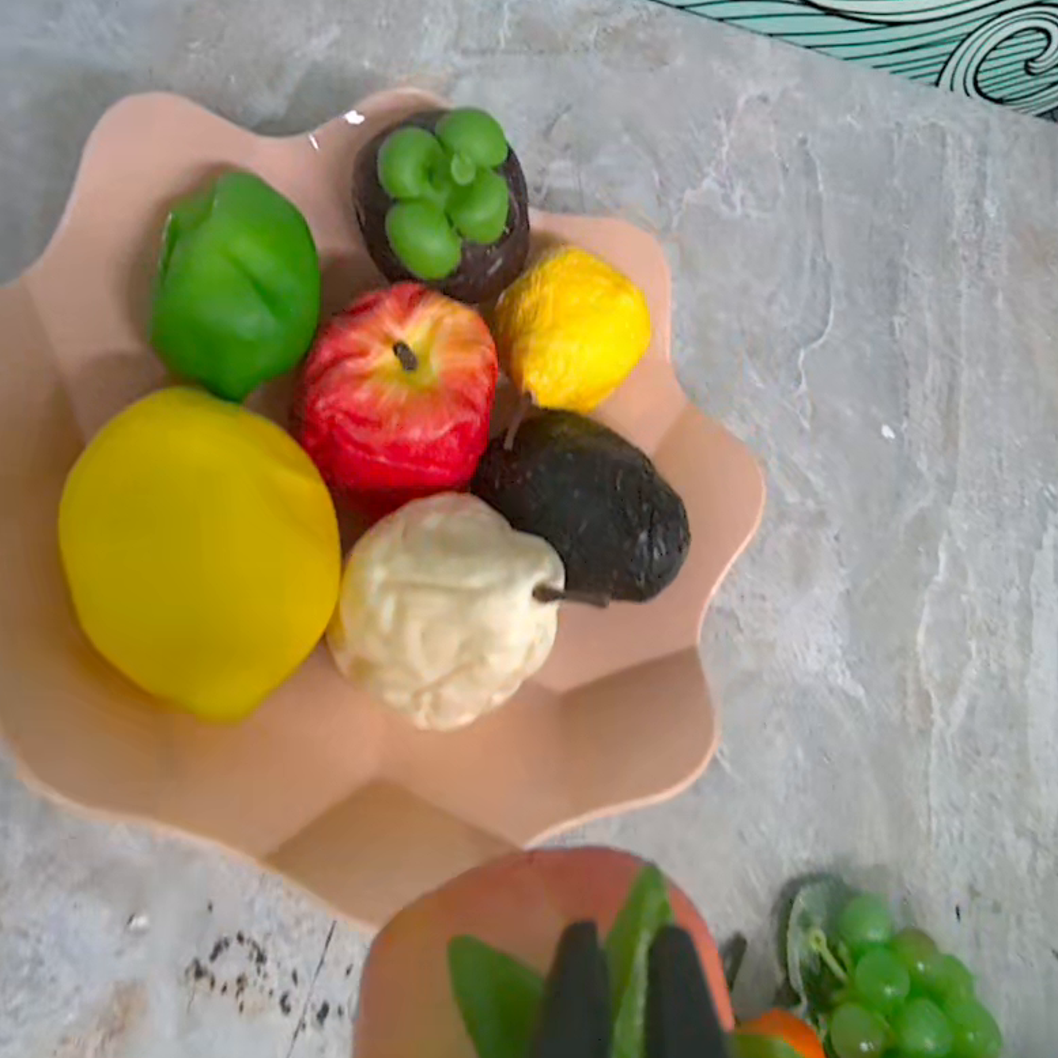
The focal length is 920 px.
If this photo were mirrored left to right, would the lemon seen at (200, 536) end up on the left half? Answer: no
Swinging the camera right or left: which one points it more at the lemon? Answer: left
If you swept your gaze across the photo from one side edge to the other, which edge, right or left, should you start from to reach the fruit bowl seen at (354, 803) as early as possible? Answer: left
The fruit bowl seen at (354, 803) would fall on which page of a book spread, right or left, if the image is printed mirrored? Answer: right
